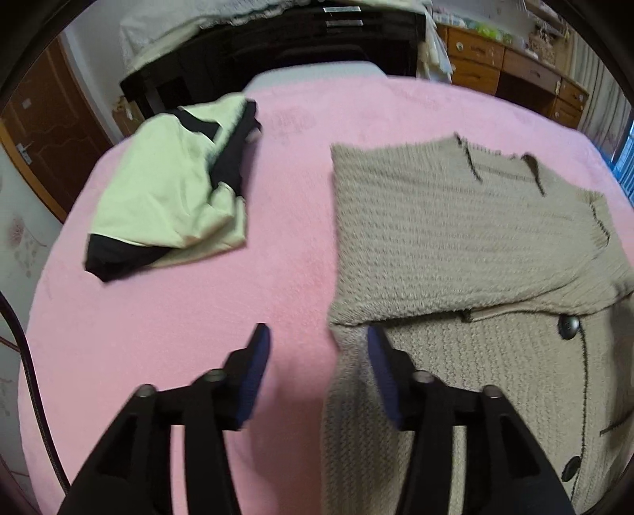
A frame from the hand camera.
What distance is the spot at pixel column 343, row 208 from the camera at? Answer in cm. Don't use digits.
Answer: twenty-two centimetres
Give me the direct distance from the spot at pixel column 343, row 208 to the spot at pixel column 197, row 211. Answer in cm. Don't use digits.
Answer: fourteen centimetres
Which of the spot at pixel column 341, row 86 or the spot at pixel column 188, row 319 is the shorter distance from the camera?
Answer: the spot at pixel column 188, row 319
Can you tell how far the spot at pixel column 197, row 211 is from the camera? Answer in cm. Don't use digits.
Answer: twenty-one centimetres
